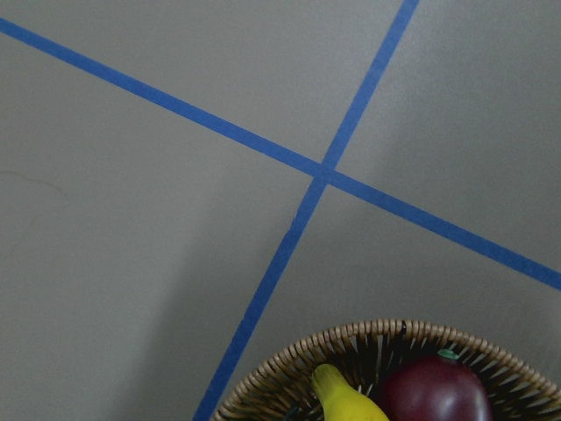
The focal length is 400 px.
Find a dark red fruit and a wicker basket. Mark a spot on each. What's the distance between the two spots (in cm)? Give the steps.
Dark red fruit: at (435, 388), depth: about 18.1 cm
Wicker basket: at (366, 350), depth: about 21.1 cm
Difference in the image plane: about 2.5 cm
Depth difference = 21.1 - 18.1 = 3.0 cm
Distance = sqrt(difference in the image plane^2 + depth difference^2) = sqrt(2.5^2 + 3.0^2) = 3.9 cm
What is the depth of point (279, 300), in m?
0.258
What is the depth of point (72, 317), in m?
0.269
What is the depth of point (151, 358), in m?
0.262
